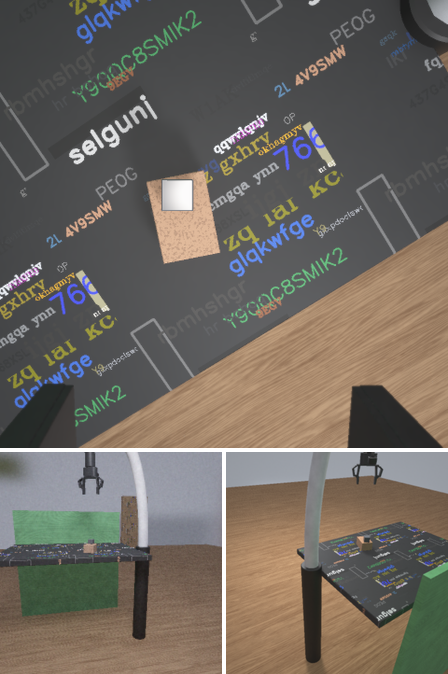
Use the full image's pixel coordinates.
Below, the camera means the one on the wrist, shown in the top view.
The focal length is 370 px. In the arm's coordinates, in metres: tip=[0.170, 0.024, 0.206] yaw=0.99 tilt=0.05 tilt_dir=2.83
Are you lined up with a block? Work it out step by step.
Block: at (177, 194)
Spot straight below the gripper: (204, 246)
Offset right in the image ≈ -0.023 m
Offset up in the image ≈ 0.052 m
Image right, in the arm's axes = (cos(yaw), sin(yaw)) = (cos(0.99), sin(0.99)) = (0.549, 0.836)
Image up, in the arm's axes = (-sin(yaw), cos(yaw)) = (-0.836, 0.549)
Move = offset right · image right + offset up · image up = -0.023 · (0.549, 0.836) + 0.052 · (-0.836, 0.549) = (-0.056, 0.009) m
Target = tip + move = (0.170, 0.024) + (-0.056, 0.009) = (0.114, 0.033) m
Length of the move = √((-0.056)² + 0.009²) = 0.057 m
Lined up (within 0.02 m)? 0.057 ≥ 0.02, so no
